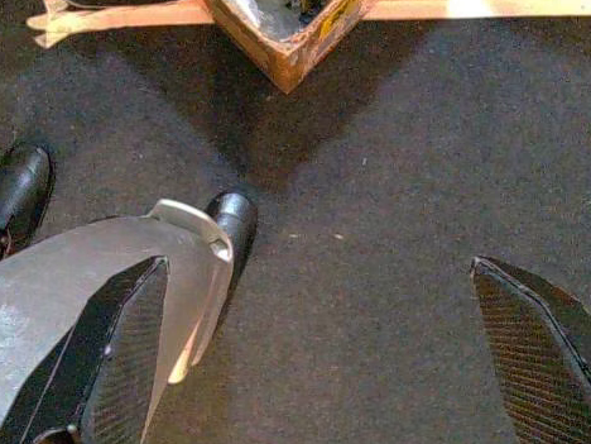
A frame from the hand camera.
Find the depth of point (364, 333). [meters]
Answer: 0.646
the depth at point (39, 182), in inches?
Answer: 23.8
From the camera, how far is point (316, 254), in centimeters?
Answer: 63.4
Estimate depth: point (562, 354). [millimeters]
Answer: 80
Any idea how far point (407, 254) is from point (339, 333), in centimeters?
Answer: 13.1
